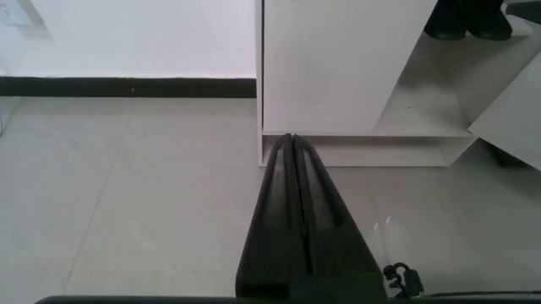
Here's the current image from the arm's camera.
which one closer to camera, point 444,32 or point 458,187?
That would be point 444,32.
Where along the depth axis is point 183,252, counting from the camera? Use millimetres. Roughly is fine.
Somewhere near 526 millimetres.
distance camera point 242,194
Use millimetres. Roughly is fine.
604 millimetres from the camera.
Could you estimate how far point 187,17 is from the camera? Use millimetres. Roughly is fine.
It's 603 millimetres away.
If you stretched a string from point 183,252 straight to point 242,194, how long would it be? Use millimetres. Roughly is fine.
That's roughly 166 millimetres.
